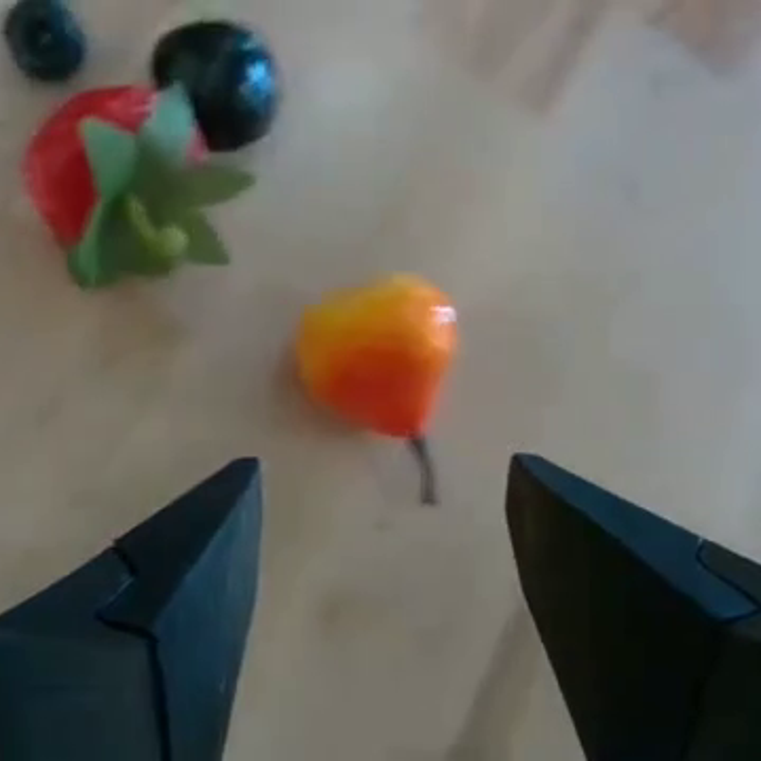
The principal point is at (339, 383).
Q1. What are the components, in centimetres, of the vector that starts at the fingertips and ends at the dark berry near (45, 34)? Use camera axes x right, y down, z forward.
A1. (-6.6, -8.4, 2.2)

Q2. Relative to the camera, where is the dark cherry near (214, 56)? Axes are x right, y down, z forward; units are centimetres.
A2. (-2.2, -6.0, 12.8)

